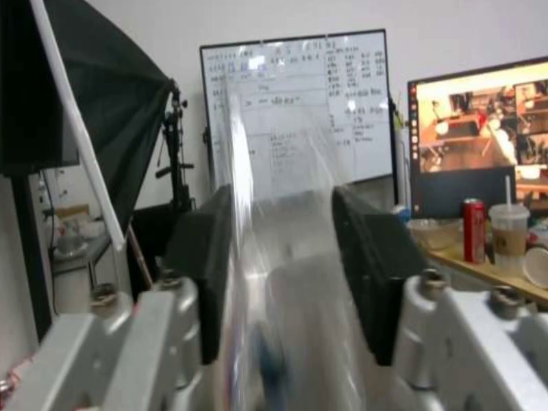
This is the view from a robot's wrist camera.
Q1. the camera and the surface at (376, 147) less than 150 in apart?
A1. Yes.

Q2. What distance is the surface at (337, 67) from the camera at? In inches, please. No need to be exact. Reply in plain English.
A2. The distance from the camera to the surface at (337, 67) is 103 in.

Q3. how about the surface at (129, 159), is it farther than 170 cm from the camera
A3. No.

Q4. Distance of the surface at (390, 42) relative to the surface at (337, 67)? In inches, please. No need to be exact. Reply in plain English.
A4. The 3D distance between the surface at (337, 67) and the surface at (390, 42) comes to 21 in.

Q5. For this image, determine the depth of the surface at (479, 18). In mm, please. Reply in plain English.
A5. The camera sees the surface at (479, 18) at a depth of 2944 mm.

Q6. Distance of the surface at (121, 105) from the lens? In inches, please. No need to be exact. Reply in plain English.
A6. The surface at (121, 105) is at a depth of 44 in.

